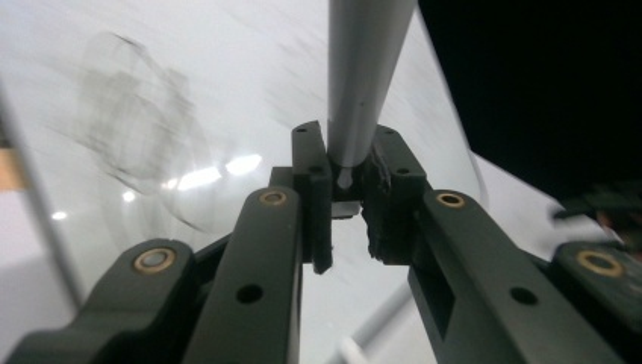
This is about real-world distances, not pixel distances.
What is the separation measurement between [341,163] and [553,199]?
54.7 cm

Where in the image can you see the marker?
[367,75]

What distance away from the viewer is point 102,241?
0.139m

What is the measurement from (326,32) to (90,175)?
8.15 inches

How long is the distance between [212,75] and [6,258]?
0.198m

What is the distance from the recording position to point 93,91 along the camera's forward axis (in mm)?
150

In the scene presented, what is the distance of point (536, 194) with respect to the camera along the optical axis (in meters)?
0.495

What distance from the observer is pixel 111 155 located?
149mm

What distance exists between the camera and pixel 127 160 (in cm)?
15.3

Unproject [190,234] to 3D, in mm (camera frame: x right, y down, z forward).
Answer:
(-65, 26, 164)

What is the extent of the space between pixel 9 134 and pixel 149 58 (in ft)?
0.231

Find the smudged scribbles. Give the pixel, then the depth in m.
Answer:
(137, 129), 0.159 m

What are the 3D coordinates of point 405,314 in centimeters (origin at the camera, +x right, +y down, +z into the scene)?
(6.9, 10.9, 27.0)

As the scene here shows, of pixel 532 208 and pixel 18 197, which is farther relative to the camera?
pixel 532 208

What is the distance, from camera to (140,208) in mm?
152

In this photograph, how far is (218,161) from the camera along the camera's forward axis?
18.3 cm

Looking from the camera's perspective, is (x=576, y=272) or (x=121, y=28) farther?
(x=121, y=28)

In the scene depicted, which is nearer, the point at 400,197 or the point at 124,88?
the point at 400,197

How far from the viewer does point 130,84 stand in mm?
162
